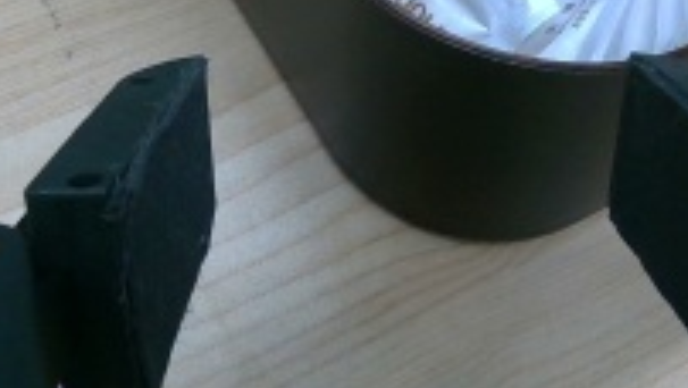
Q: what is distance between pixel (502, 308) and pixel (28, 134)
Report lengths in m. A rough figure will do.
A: 0.12
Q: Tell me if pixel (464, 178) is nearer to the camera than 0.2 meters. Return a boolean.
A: True
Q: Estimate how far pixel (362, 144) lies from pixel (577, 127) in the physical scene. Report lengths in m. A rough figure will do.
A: 0.05
